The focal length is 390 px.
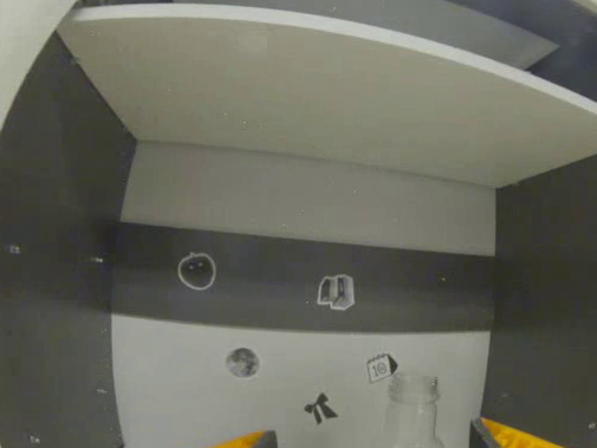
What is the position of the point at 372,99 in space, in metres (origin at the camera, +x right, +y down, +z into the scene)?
(0.060, -0.120, 0.300)

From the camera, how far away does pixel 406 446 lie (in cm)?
23.3

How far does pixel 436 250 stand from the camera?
47.2cm

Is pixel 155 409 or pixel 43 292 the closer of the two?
pixel 43 292

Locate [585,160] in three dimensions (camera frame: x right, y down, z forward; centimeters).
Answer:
(31.0, -8.6, 32.2)

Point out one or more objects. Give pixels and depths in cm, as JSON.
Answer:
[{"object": "back wall", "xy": [315, 364], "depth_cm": 42.6}]

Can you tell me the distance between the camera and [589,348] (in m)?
0.280

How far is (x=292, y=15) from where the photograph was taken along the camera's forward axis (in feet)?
0.698

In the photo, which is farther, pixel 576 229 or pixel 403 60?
pixel 576 229

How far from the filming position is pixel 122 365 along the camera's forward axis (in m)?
0.396

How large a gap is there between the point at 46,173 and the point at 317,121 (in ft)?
0.818

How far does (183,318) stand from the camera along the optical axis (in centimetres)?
41.8

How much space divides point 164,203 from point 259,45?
266mm

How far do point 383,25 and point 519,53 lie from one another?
182mm

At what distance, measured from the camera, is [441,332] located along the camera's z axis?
1.481ft

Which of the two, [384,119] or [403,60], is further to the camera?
[384,119]

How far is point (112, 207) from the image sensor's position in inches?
15.63

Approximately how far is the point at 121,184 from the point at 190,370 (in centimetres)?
25.9
